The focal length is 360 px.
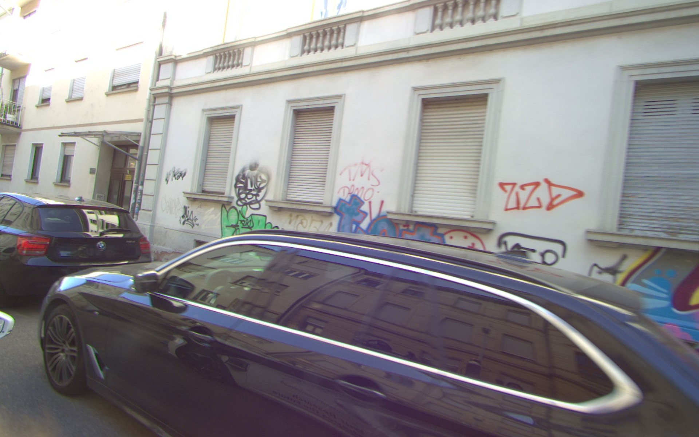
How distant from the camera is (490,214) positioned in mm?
5197

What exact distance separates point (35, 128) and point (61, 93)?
95.6 inches

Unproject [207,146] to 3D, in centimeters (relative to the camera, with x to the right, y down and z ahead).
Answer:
(-354, -193, 883)

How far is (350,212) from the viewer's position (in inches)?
252

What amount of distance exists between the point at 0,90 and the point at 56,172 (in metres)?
5.49

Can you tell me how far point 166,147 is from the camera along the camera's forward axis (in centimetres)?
960

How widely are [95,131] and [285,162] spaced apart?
8404 mm

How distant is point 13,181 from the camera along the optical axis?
15242 millimetres

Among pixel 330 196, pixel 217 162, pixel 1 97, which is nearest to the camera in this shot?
pixel 330 196

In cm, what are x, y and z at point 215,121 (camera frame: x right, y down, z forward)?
(-333, -252, 882)

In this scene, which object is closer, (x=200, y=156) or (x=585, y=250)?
(x=585, y=250)

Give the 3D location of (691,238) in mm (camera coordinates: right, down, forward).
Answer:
(3938, 111, 4151)

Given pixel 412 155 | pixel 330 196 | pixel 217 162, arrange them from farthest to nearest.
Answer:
pixel 217 162 > pixel 330 196 > pixel 412 155

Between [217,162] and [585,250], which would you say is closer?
[585,250]

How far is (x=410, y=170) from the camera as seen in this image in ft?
19.2

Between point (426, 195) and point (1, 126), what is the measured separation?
59.5 ft

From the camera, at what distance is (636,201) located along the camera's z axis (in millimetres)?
4422

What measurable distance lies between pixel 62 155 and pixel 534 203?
15548mm

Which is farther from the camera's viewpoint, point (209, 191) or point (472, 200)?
point (209, 191)

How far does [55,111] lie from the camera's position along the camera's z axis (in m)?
13.5

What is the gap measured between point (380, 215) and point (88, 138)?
11.3 m

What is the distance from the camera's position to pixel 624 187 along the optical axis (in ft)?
14.8

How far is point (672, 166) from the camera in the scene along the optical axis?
14.1 ft
